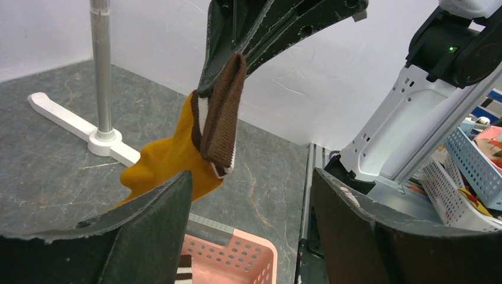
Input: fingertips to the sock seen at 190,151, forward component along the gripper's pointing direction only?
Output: 3.1 centimeters
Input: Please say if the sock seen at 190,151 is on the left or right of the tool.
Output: left
